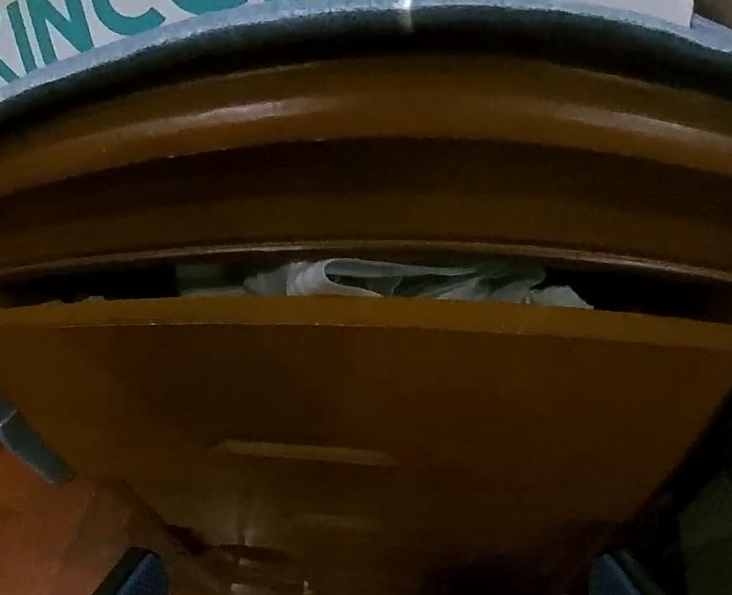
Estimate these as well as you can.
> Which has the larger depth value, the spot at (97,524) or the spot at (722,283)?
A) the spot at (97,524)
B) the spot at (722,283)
A)
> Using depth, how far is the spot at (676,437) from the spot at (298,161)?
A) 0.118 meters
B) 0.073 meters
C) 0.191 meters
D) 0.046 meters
C)
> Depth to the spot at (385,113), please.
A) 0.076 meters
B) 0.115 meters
B)
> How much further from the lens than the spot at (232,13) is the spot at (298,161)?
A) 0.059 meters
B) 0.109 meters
A)
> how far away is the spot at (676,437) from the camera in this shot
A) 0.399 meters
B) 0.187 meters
B)
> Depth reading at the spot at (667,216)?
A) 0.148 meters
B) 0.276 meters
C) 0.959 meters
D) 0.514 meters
A)
